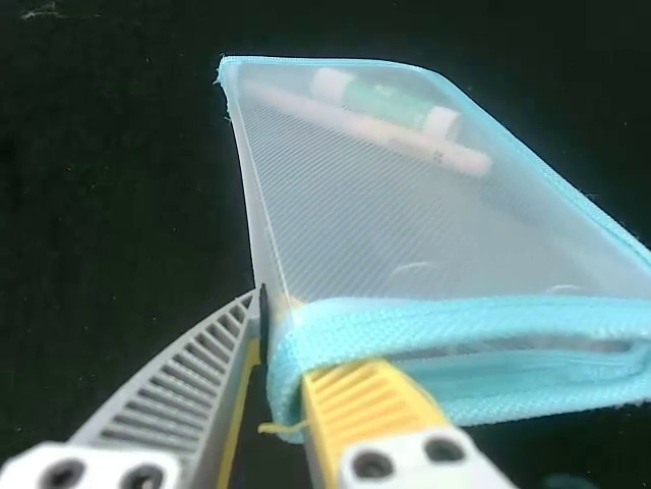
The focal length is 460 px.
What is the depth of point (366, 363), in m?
0.108
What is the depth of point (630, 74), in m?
0.306
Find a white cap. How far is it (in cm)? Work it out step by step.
Pixel: (329, 86)
Opposite edges: (314, 79), (344, 89)
Size in the image = √((344 - 314)² + (89 - 79)²) = 32 px
Real size ≈ 1.8 cm
Distance from the camera = focal length · real size / size in the image = 460 · 1.8 / 32 = 25.9 cm
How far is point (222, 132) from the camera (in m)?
0.266
